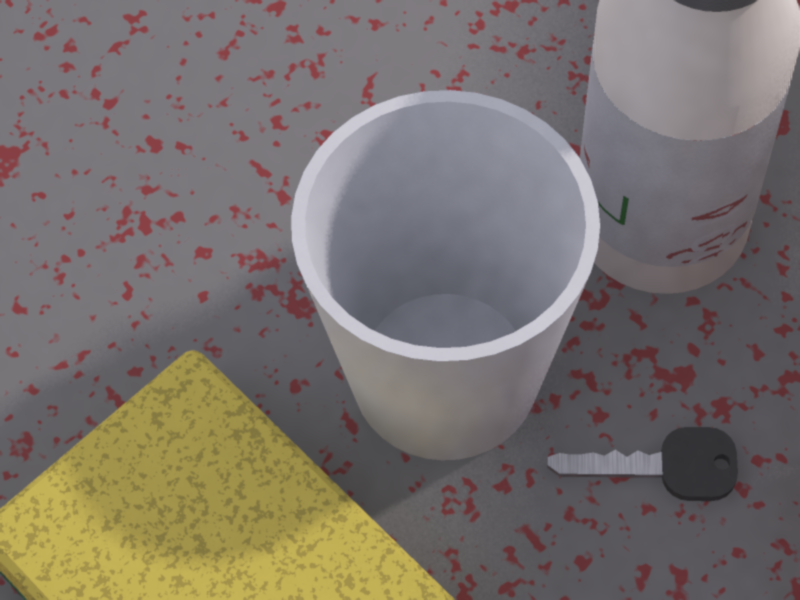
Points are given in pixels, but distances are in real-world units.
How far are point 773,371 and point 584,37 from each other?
0.11 metres

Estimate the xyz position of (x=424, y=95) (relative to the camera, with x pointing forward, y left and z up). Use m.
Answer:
(0.467, -0.005, 0.046)

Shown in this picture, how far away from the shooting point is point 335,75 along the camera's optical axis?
0.56m

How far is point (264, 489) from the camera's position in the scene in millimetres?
482

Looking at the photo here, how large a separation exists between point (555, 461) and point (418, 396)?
6.0cm

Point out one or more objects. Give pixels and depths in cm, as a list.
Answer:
- key [672,464]: 50.8 cm

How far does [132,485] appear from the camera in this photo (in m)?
0.48

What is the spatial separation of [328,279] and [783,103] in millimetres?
111

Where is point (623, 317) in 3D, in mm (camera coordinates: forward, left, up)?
(530, -57, -4)

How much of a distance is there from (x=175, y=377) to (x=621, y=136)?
0.12 meters

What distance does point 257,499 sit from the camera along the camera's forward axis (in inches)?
18.95

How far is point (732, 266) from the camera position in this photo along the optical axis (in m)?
0.54

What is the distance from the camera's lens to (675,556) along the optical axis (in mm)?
501

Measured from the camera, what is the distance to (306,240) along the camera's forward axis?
17.80 inches

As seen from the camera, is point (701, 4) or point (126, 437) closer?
point (701, 4)

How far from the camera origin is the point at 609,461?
1.672 feet

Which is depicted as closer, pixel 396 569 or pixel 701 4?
pixel 701 4
